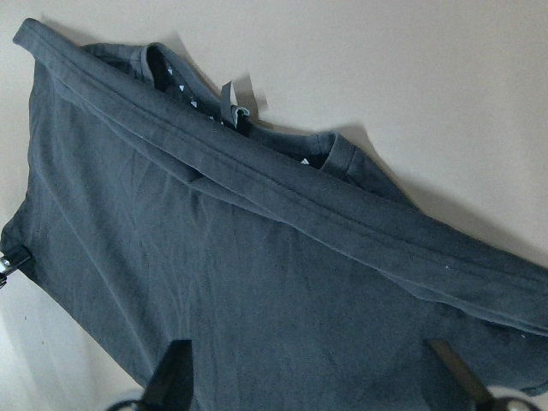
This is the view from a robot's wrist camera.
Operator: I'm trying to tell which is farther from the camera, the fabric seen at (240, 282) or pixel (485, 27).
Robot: the fabric seen at (240, 282)
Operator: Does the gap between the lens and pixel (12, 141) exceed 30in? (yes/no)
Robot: no
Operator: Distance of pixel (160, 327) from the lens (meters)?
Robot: about 0.38m
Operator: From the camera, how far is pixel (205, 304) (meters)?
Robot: about 0.35m
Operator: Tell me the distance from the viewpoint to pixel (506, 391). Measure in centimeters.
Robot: about 22cm
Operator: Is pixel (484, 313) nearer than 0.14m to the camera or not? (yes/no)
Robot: no
